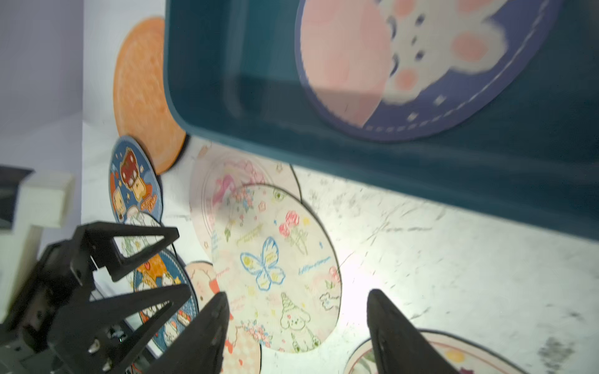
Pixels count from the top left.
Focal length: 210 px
Prompt: how far the rose-printed round coaster seen at (273,255) from gripper fingers
Response: Around 15.1 centimetres.

Prompt: The orange coaster seen at (142,113) left of the gripper?
Response: Yes.

Prompt: I need the approach-axis distance from the fingertips to the orange coaster seen at (142,113).
Response: Around 28.5 centimetres.

